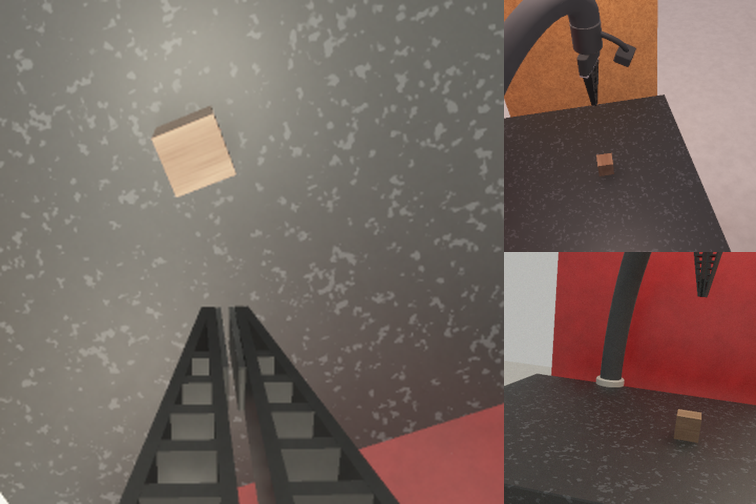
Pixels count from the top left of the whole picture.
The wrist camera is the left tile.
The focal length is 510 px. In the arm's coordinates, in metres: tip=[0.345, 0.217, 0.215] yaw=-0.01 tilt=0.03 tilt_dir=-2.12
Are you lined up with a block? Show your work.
Block: at (192, 151)
Where the gripper would land: (208, 160)
Offset right in the image ≈ -0.011 m
Offset up in the image ≈ 0.007 m
Image right, in the arm's axes = (cos(yaw), sin(yaw)) = (cos(-0.01), sin(-0.01)) = (1.000, -0.010)
Image up, in the arm's axes = (-sin(yaw), cos(yaw)) = (0.010, 1.000)
Move = offset right × image right + offset up × image up = -0.011 × (1.000, -0.010) + 0.007 × (0.010, 1.000) = (-0.011, 0.007) m
New position = tip + move = (0.345, 0.217) + (-0.011, 0.007) = (0.334, 0.224) m
Length of the move = √((-0.011)² + 0.007²) = 0.013 m
Lined up (within 0.02 m)? 0.013 < 0.02, so yes
